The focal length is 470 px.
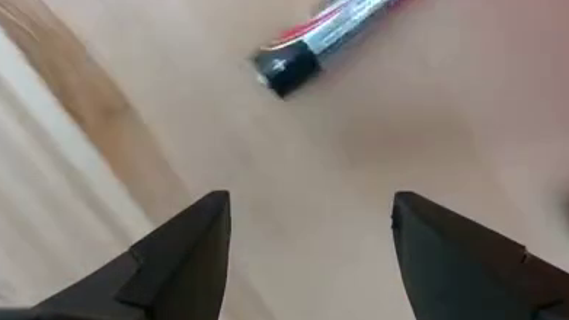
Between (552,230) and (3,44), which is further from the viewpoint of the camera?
(552,230)

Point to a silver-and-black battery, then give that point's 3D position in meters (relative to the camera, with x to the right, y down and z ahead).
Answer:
(345,18), at (0.018, -0.042, 0.138)

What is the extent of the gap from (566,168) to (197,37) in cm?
12.3

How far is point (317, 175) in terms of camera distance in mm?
148

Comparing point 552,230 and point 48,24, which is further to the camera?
point 552,230

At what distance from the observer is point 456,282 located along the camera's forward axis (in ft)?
0.262

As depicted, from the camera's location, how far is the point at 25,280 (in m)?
0.149

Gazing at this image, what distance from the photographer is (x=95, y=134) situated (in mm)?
141

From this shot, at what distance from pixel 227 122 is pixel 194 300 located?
0.075 m

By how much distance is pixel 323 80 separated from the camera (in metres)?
0.142

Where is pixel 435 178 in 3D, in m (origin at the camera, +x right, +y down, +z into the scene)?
(0.048, 0.006, 0.150)

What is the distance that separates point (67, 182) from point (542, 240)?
15.3cm

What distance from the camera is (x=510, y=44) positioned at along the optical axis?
143 mm

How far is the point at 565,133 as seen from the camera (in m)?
0.149

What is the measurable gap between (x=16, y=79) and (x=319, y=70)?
9.0 centimetres

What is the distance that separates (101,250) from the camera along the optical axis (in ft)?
0.489

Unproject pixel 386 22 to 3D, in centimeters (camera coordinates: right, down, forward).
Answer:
(3.0, -4.1, 13.9)
